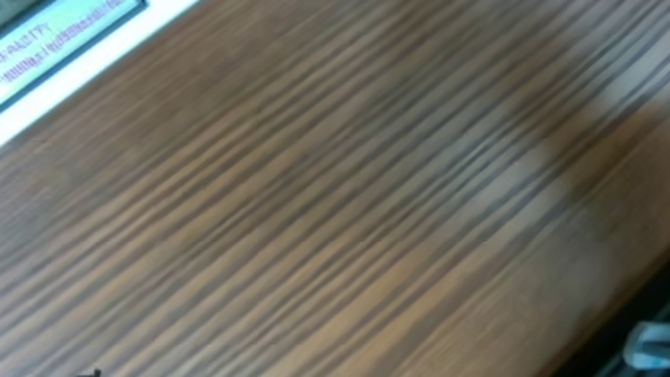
Depth comparison between pixel <665, 358> and pixel <210, 213>: which is farther?
pixel <665, 358>
Could you estimate how far pixel <330, 250> is from the camera?
around 216mm
Compute the depth difference, pixel <264, 314> minus pixel <137, 186>.
around 28mm
What's the depth of pixel <136, 355> in this frame?
around 197mm
What is the distance between the camera and pixel <129, 187>?
around 183mm
